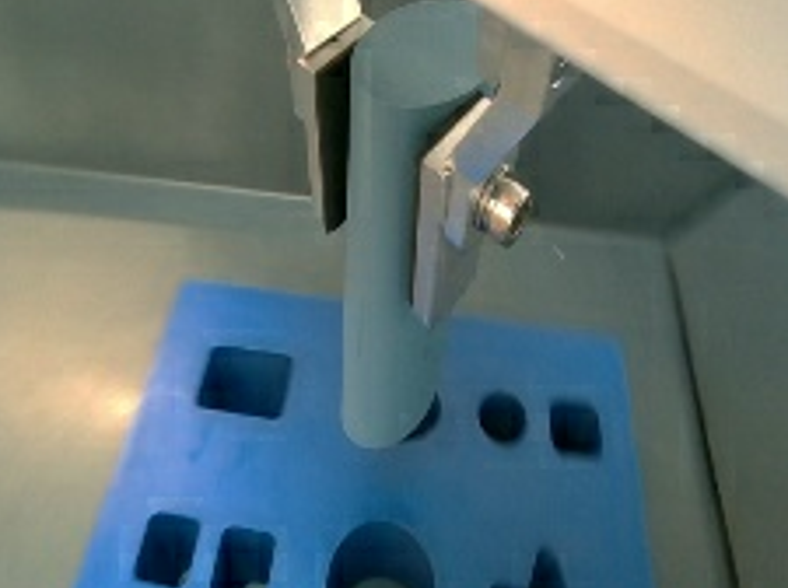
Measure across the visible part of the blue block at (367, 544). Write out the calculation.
True span ≈ 23.1 cm
Opposite edges: (92, 544), (646, 544)
Apparent span = 646 − 92 = 554 px
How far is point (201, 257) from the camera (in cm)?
37.5
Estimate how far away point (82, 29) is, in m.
0.359
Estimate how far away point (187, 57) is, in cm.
36.1
